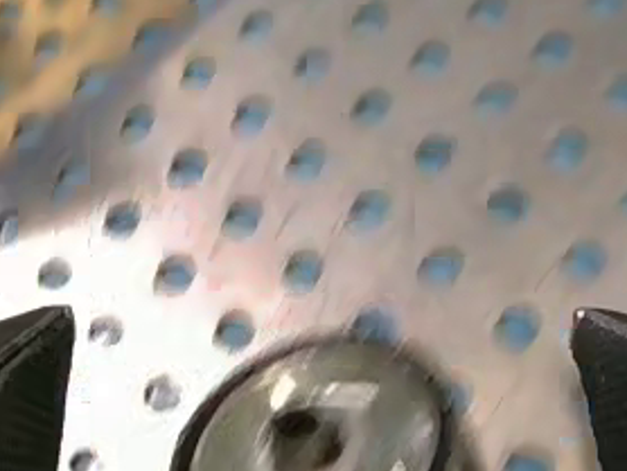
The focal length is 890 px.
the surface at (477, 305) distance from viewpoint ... 14cm
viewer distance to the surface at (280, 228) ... 15cm
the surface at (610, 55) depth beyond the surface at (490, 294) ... 2cm
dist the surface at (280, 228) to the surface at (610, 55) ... 7cm
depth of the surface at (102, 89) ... 17cm
